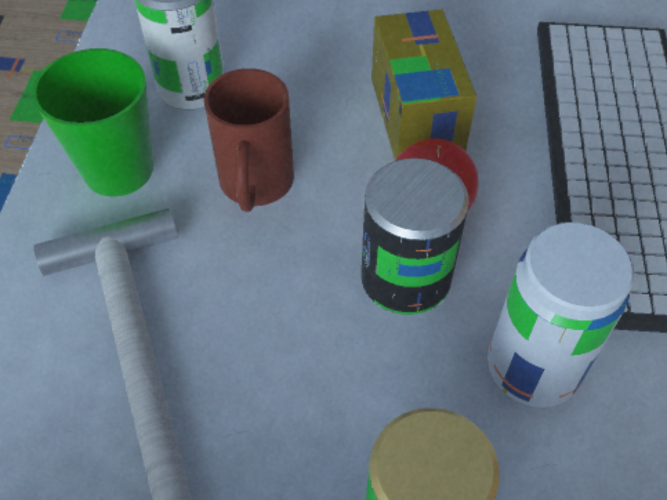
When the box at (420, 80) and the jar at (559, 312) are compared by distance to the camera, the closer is the jar.
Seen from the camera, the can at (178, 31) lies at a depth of 26.6 inches.
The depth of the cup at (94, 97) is 27.0 inches.
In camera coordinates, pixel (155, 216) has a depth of 25.6 inches.
